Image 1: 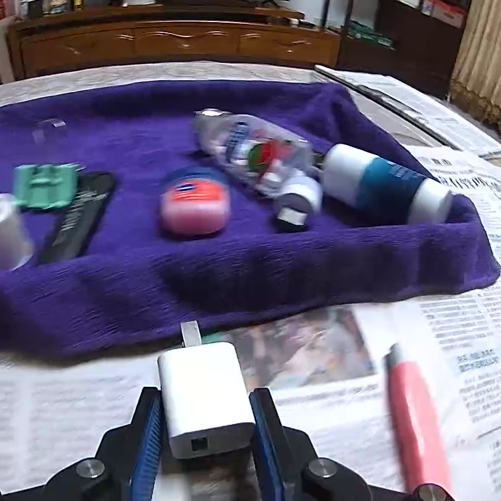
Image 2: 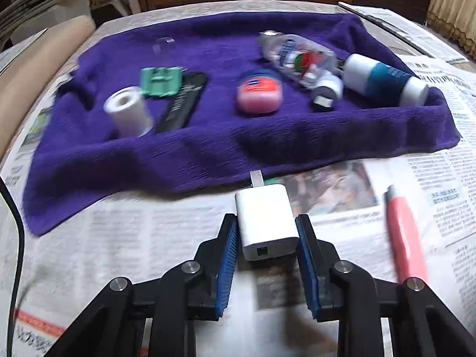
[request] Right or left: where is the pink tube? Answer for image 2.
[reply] Right
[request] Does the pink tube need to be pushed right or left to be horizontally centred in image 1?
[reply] Left
